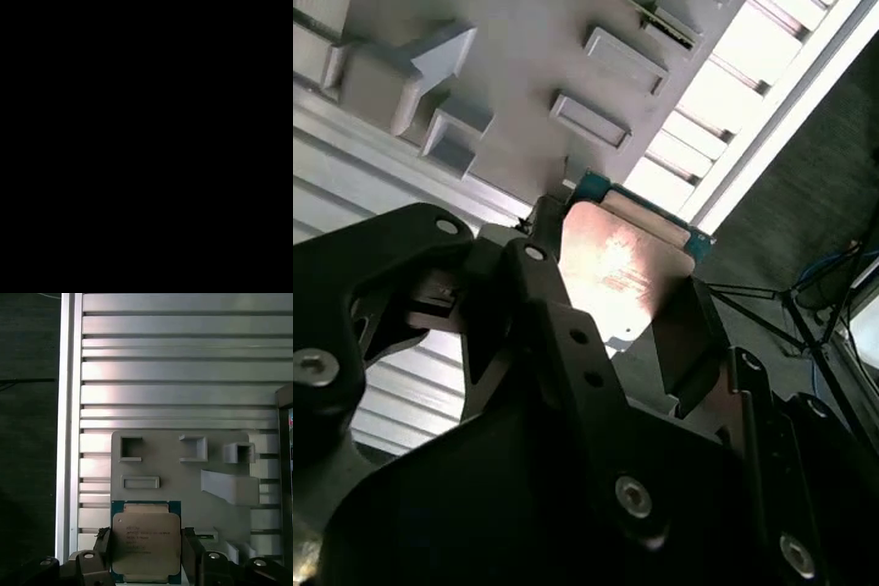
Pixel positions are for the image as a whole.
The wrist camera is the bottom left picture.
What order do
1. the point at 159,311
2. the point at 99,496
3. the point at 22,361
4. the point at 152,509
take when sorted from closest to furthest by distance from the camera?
the point at 152,509 < the point at 99,496 < the point at 159,311 < the point at 22,361

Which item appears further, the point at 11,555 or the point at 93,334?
the point at 11,555

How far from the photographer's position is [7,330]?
125.8 centimetres

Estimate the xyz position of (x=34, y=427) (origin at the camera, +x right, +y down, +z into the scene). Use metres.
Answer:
(-0.581, -0.062, 1.220)

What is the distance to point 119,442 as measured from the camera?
344mm

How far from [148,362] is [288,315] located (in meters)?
0.248

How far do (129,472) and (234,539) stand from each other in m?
0.192

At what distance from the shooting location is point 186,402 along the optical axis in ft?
1.314

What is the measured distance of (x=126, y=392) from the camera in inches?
15.65

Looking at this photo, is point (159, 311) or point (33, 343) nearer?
point (159, 311)

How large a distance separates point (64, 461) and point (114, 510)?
250 millimetres

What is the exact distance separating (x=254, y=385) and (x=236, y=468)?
140 millimetres

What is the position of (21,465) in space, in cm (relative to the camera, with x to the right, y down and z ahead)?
(-63.9, 13.3, 119.8)

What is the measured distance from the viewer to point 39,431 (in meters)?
1.218

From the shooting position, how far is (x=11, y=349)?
4.100 ft

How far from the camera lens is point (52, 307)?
4.199ft

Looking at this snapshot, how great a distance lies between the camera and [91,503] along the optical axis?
383 millimetres
